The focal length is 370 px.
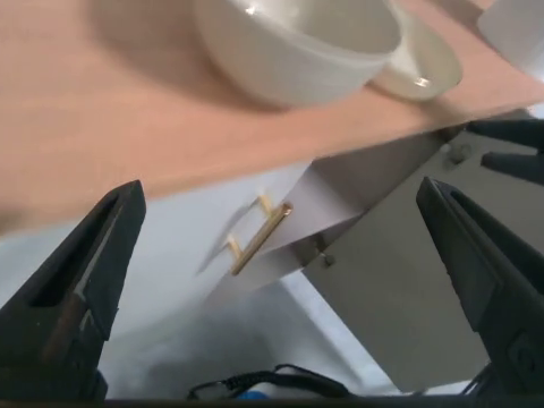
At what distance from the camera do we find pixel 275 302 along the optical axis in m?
1.037

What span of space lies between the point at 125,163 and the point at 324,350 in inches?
38.04

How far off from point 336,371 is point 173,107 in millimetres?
982

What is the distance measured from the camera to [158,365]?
82.6 centimetres

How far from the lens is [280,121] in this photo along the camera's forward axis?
270 millimetres

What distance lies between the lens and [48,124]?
18.4 centimetres

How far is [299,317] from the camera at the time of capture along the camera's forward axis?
104.6 centimetres

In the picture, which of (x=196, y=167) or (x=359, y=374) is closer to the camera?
(x=196, y=167)

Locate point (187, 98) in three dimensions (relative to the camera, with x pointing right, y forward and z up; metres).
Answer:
(-0.055, 0.238, 0.069)

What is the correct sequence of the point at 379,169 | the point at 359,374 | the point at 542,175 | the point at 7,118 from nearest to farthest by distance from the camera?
the point at 7,118 → the point at 542,175 → the point at 379,169 → the point at 359,374

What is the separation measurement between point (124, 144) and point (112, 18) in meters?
0.106

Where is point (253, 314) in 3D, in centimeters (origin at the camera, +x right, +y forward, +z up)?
(-5.1, 98.7, -29.8)

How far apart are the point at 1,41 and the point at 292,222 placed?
23.10 inches

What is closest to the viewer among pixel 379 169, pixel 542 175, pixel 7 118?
pixel 7 118

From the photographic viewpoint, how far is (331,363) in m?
1.025

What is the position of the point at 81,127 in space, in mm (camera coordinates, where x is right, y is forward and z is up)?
(-102, 193, 41)

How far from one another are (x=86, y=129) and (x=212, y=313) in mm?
819

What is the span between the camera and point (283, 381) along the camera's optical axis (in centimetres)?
75.0

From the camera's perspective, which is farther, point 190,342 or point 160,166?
point 190,342

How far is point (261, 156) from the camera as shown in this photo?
245mm

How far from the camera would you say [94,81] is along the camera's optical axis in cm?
20.7
